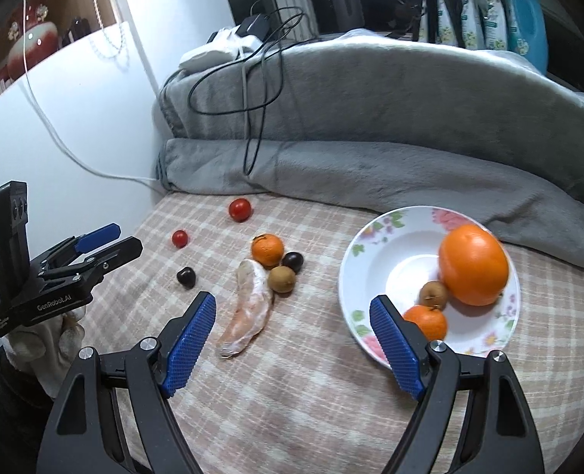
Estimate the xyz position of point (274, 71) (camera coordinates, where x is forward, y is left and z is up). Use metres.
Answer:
(0.255, 0.023, 0.215)

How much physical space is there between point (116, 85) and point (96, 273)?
15.54 inches

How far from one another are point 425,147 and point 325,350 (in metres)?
0.254

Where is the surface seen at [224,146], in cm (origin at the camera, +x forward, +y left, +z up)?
(37.3, 11.6, 15.5)

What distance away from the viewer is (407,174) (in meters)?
0.246

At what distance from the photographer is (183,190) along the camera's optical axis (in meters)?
0.420

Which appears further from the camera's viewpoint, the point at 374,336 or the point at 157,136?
the point at 157,136

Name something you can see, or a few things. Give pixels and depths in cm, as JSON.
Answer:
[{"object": "peeled citrus segment", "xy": [250, 307], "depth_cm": 20.9}, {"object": "grey blanket", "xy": [404, 164], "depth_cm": 24.5}, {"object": "small brown fruit", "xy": [434, 294], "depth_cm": 17.2}]

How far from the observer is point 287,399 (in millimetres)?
166

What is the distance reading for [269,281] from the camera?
9.10 inches

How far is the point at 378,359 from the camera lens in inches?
5.72

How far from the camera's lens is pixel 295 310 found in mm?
226

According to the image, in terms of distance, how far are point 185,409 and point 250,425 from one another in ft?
0.222

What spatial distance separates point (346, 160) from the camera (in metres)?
0.271

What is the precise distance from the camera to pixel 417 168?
0.241 meters

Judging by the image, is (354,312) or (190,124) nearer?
(354,312)

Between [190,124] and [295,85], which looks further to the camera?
[190,124]
